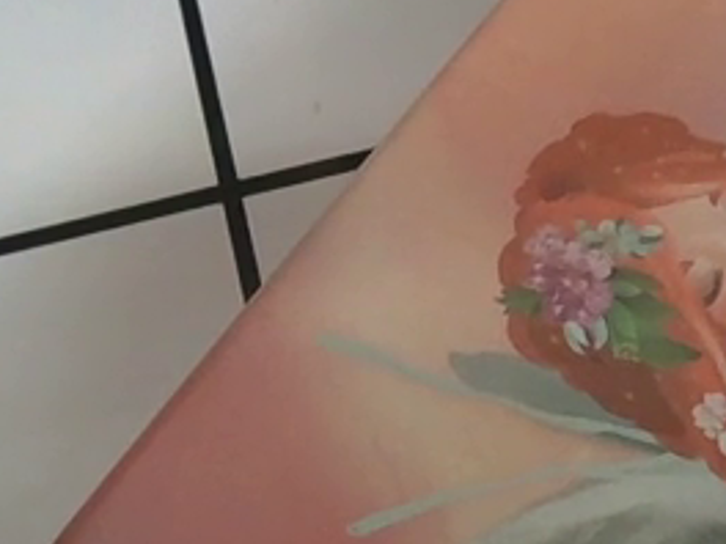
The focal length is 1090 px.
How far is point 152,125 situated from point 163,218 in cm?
2.1

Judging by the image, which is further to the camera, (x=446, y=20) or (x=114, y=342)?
(x=446, y=20)

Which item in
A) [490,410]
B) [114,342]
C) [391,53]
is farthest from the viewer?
[391,53]

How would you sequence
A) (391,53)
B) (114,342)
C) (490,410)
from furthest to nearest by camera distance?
(391,53), (114,342), (490,410)

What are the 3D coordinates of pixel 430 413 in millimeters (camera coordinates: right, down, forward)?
(7, 14, 105)

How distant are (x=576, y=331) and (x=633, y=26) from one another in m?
0.037

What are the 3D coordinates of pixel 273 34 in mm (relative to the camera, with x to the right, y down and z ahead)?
(-18, -49, 228)

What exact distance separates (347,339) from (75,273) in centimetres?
11.2

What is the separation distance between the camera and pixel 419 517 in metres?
0.101

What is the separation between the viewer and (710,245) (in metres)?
0.110

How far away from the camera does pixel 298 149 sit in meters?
0.216

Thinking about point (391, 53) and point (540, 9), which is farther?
point (391, 53)

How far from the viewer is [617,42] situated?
12.1 cm

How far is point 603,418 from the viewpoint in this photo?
0.104 m

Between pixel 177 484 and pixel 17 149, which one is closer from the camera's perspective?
pixel 177 484

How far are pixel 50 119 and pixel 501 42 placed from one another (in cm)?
12.7

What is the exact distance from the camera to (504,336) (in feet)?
0.354

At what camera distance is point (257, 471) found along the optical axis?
10.6cm

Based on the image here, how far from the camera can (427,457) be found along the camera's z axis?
104 millimetres

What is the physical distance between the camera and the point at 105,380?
0.199m

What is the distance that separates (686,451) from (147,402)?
0.118 meters

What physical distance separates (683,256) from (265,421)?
0.045 m

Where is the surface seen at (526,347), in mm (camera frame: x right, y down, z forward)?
(16, 8, 107)
